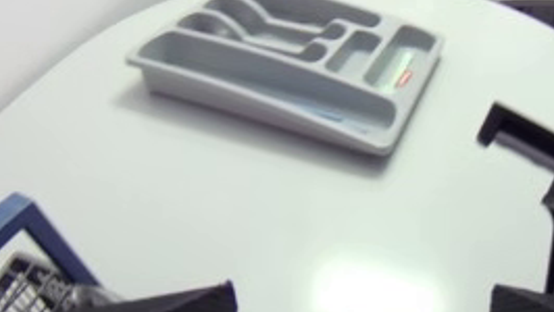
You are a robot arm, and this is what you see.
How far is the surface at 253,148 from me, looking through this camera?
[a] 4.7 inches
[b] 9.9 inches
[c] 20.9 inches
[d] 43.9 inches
[c]
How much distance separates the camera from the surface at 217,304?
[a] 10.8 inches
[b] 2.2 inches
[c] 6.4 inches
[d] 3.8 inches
[d]
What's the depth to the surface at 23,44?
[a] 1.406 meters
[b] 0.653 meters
[b]
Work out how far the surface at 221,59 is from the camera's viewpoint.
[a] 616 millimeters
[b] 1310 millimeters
[a]
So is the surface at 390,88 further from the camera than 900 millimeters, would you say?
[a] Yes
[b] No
[b]
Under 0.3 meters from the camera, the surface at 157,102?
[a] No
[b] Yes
[a]
